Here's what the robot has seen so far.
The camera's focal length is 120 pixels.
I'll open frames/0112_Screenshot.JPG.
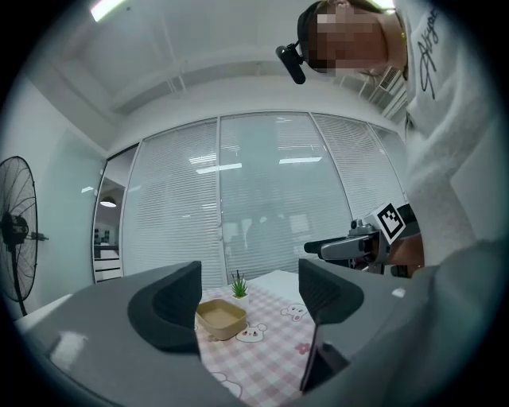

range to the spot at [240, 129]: 1145 mm.
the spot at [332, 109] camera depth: 1291 mm.
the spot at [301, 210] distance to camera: 906 mm.
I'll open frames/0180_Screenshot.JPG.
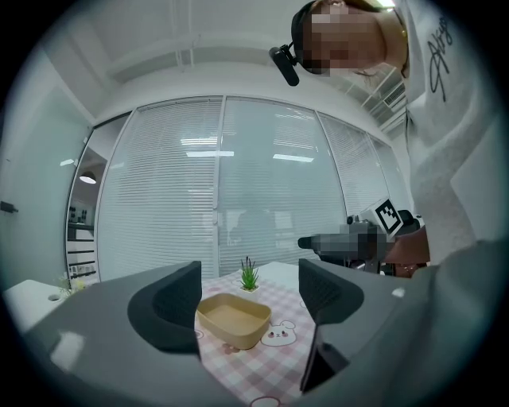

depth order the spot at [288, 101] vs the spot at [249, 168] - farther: The spot at [288, 101].
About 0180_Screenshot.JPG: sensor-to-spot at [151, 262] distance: 624 mm.
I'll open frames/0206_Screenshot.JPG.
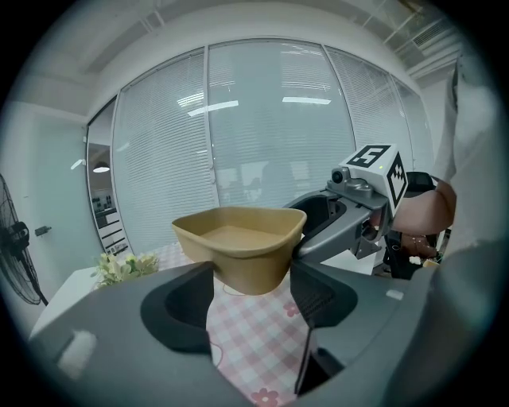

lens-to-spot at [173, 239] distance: 882 mm.
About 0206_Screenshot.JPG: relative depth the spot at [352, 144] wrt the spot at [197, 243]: 646 mm.
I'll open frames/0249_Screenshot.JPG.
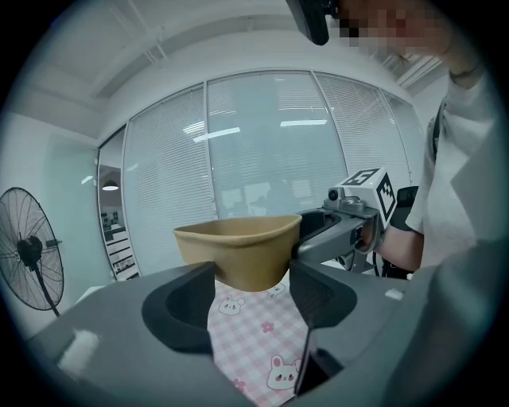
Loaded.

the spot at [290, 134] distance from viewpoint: 855 mm.
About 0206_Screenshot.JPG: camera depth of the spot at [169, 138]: 742 mm.
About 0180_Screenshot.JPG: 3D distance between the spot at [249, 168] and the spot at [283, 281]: 758 mm.
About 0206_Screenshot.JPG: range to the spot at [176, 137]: 742 mm.
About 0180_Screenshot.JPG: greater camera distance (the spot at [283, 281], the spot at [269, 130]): The spot at [269, 130].
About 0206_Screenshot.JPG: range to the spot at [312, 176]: 790 mm.
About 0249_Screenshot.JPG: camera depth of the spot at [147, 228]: 942 mm.
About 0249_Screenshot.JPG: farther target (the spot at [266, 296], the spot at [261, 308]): The spot at [266, 296].
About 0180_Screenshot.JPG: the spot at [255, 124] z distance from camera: 999 mm.
